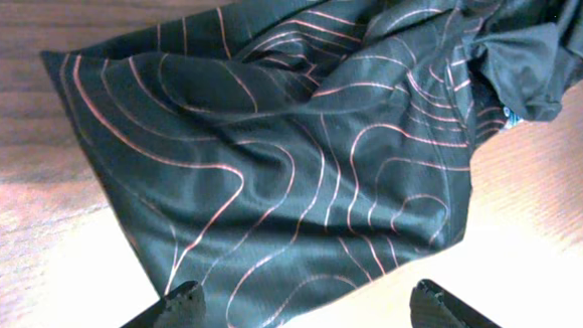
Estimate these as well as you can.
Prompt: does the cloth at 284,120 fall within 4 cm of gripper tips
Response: no

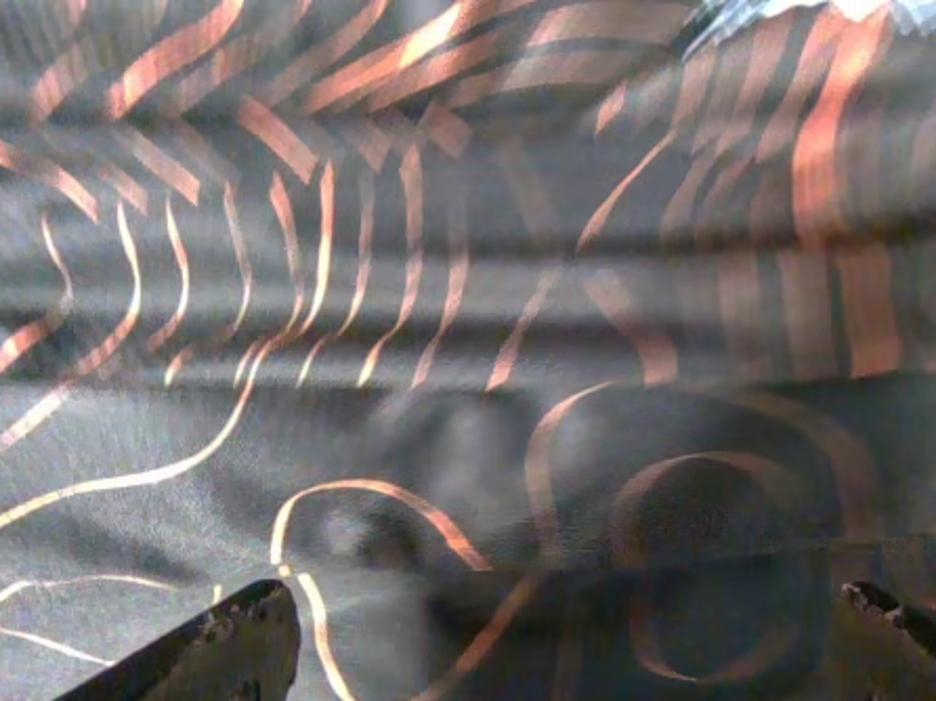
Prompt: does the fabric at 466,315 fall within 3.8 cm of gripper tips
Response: no

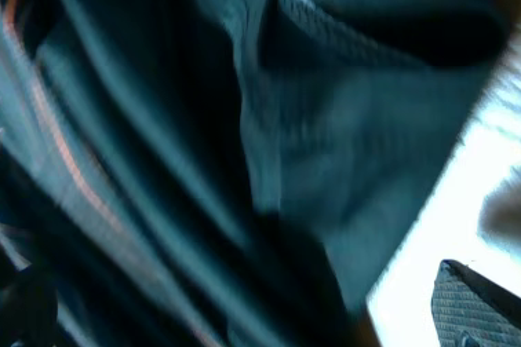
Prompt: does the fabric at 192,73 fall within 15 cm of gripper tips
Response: yes

